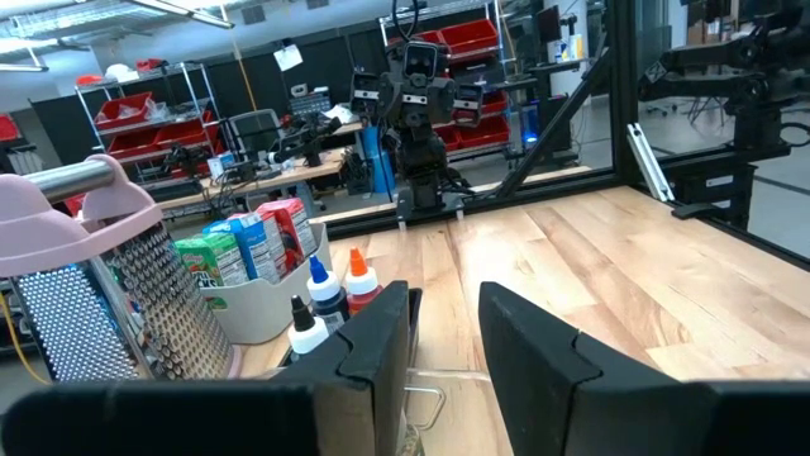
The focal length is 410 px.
Input: The orange cap within 590 mm of the fingers' ends? Reply YES or NO.
Output: YES
Input: Lateral shift needed to align the end effector with the orange-capped bottle at column 363, row 286?
Output: left 50 mm
Input: Along the approach direction, how far is the orange-capped bottle at column 363, row 286 past the fingertips?
Output: ~226 mm
Input: Gripper needs to face the blue-capped bottle at column 330, row 304. What's the shift across and up/down?
Output: left 81 mm, then down 133 mm
Input: If we only count the gripper's forward direction, how far is the blue-capped bottle at column 330, row 304 from the fingertips?
Output: ~230 mm
